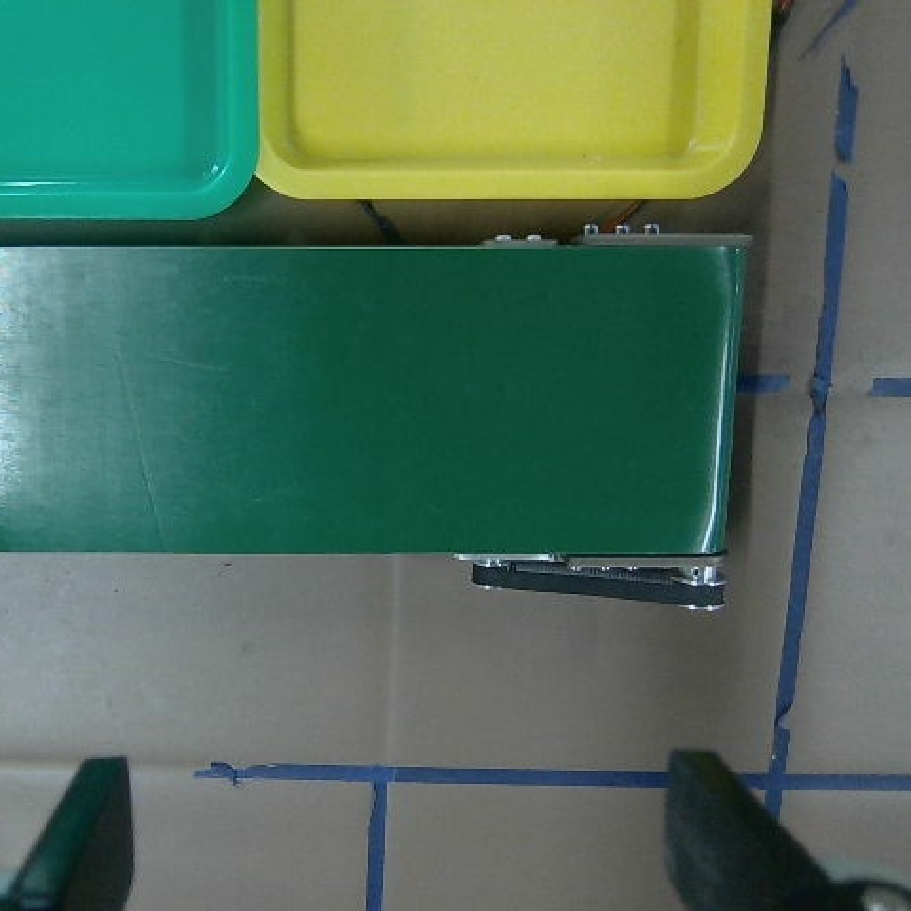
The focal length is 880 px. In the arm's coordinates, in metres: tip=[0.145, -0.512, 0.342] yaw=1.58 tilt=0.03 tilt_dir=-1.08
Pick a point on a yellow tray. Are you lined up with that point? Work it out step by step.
Yellow tray: pixel (393, 99)
Spot straight below the gripper: (368, 515)
Error right in the image ≈ 0.018 m
Error up in the image ≈ 0.212 m
Image right, in the arm's axes = (cos(yaw), sin(yaw)) = (cos(1.58), sin(1.58)) = (-0.009, 1.000)
Image up, in the arm's axes = (-sin(yaw), cos(yaw)) = (-1.000, -0.009)
Move = error right × image right + error up × image up = 0.018 × (-0.009, 1.000) + 0.212 × (-1.000, -0.009) = (-0.212, 0.016) m
Target = tip + move = (0.145, -0.512) + (-0.212, 0.016) = (-0.067, -0.496) m
Distance to move = √((-0.212)² + 0.016²) = 0.213 m
Lined up (within 0.02 m)? 0.213 ≥ 0.02, so no
